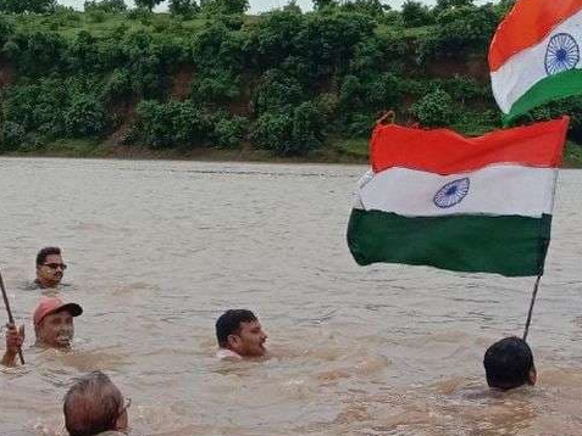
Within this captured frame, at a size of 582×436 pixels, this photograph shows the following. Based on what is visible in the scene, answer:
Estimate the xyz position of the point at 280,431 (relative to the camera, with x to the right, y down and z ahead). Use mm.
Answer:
(-56, 1096, 5742)

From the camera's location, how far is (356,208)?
7292 mm

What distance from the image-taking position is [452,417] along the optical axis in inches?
238

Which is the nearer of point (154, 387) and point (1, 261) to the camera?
point (154, 387)

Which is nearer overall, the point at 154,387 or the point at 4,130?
the point at 154,387

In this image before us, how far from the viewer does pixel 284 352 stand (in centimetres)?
811

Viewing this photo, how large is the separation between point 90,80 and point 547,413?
55998 mm

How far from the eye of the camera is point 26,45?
61568 millimetres

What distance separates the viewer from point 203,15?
220 ft

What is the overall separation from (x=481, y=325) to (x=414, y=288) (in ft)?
8.04

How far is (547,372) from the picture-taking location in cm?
737

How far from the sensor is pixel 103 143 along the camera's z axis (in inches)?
2261

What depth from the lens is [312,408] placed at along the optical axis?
632cm

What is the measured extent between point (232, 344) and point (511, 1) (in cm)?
5042

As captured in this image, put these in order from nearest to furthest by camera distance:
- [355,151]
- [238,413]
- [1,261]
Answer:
1. [238,413]
2. [1,261]
3. [355,151]

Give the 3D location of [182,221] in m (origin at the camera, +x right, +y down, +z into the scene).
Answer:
(-1.94, 0.05, 20.00)

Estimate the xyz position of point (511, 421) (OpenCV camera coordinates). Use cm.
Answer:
(115, 106, 592)

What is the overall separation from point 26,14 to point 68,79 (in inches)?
522

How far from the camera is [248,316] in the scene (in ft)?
25.7

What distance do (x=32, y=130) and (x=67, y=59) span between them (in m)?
4.83

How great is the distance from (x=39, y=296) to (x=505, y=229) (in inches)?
223

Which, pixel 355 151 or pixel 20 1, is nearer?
pixel 355 151

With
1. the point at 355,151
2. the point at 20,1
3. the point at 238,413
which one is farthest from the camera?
the point at 20,1
